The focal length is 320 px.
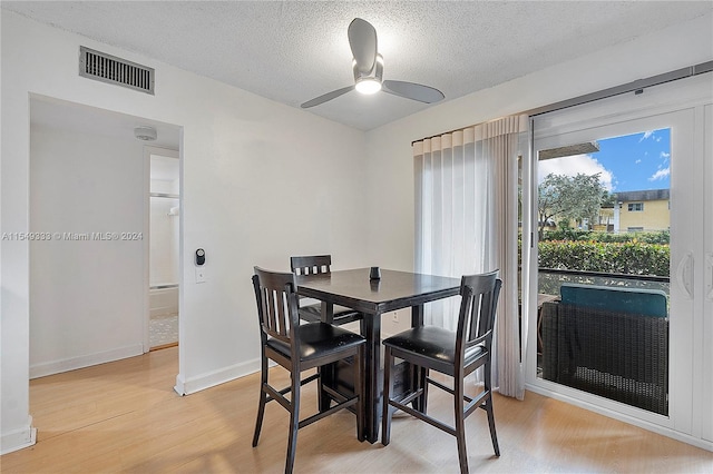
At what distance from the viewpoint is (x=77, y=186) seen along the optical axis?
10.1 feet

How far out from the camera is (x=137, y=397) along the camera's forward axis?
2494 mm

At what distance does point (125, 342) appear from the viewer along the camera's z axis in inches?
132

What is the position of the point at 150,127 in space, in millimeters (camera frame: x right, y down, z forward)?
(-1822, -973, 2879)

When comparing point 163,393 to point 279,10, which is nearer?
point 279,10

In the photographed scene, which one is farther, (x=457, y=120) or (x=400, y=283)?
(x=457, y=120)

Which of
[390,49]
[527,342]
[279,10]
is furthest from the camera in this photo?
[527,342]

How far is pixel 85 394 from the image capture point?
2.54m

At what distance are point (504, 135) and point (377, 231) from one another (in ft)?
5.75

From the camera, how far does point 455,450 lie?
1.89 m

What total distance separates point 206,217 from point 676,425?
3.53 m

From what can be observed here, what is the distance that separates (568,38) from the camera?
2082 millimetres

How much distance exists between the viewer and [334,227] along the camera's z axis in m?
3.68

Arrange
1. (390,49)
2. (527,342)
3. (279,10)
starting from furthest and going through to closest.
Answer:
(527,342) > (390,49) > (279,10)

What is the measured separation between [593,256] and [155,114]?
134 inches

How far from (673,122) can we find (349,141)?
2.76m

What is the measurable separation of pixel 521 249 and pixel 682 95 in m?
1.31

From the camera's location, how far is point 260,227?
9.96 feet

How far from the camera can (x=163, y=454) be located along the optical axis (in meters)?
1.85

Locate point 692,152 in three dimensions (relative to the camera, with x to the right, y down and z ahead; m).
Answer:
(2.01, -0.50, 1.94)

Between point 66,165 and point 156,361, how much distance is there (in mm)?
2050

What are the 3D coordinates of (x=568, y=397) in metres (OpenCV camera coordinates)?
(1.59, 1.20, 2.43)

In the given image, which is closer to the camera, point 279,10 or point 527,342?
point 279,10
